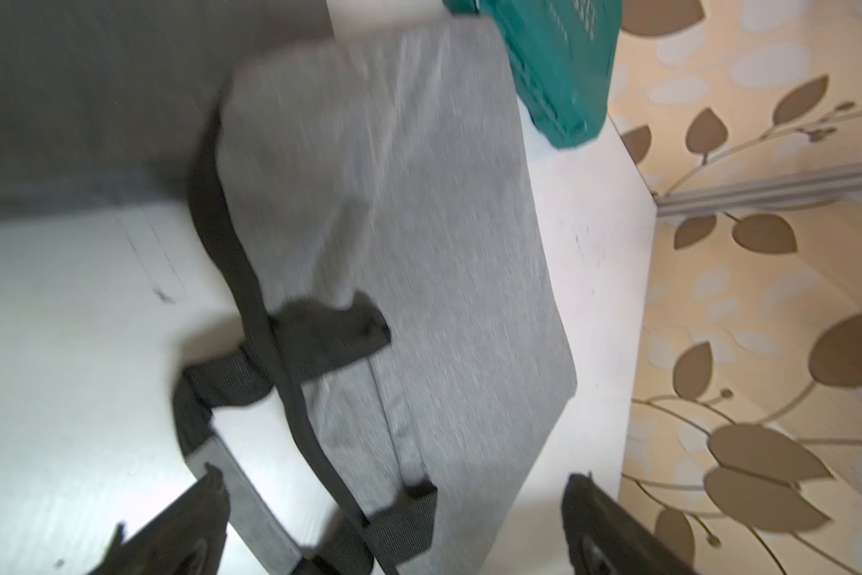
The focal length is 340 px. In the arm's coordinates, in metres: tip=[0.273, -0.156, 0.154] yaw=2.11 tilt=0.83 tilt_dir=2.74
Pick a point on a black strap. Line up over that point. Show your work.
Black strap: at (278, 343)
Where the gripper would land: (243, 390)
Gap right in the picture: about 0.011 m
Gap up in the picture: about 0.027 m
Picture right, in the arm's axes = (cos(yaw), sin(yaw)) = (cos(2.11), sin(2.11)) = (-0.513, 0.858)
Picture up, in the arm's axes = (-sin(yaw), cos(yaw)) = (-0.858, -0.513)
Move = gap right * picture right + gap up * picture up = 0.011 * (-0.513, 0.858) + 0.027 * (-0.858, -0.513) = (-0.029, -0.004) m
Target = tip + move = (0.273, -0.156) + (-0.029, -0.004) = (0.244, -0.160) m
Distance to move = sqrt((-0.029)^2 + (-0.004)^2) = 0.029 m
Lined up before moving (within 0.02 m)? 0.029 >= 0.02, so no
